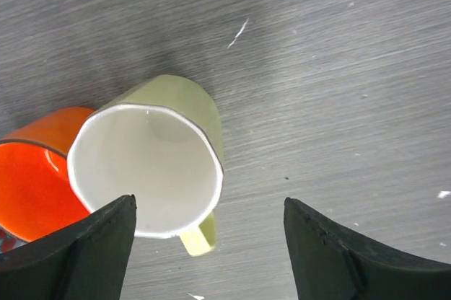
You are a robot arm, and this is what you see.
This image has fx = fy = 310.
Query: Of the cup @ 145,153 or the orange mug @ 28,200, which one would someone be wrong to call the one on the right in this photo?
Result: the orange mug
Query: Which way should I push the cup @ 145,153 to get it farther from the orange mug @ 28,200: left or right, from the camera's view?
Result: right
Query: Reading the picture as a north-up map, is the cup @ 145,153 further south than the orange mug @ 28,200?
Result: no
Query: Sorting the orange mug @ 28,200 and the cup @ 145,153 by pixel row counted from the top, smallest first, which ends up first in the list: the cup @ 145,153 or the orange mug @ 28,200?
Result: the cup
